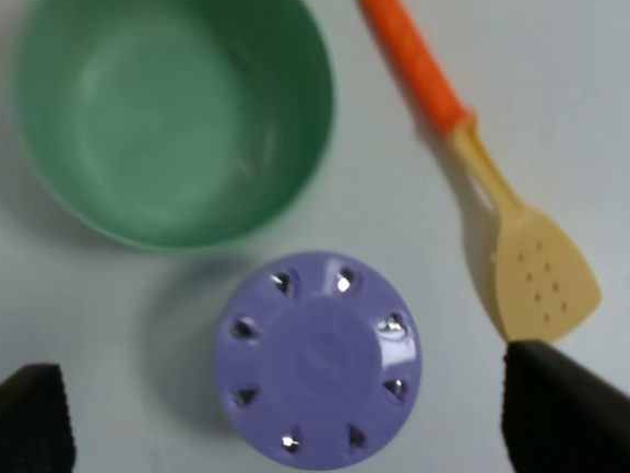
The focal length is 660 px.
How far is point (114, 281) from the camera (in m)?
0.27
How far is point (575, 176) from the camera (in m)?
0.30
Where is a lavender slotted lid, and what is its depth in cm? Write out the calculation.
Pixel: (318, 350)
Endpoints: (215, 361), (420, 361)
Apparent size = 420 - 215 = 205 px
Actual size ~ 6.9 cm
Distance from the camera = focal length * actual size / apparent size = 660 * 6.9 / 205 = 22.2 cm
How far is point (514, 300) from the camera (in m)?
0.29
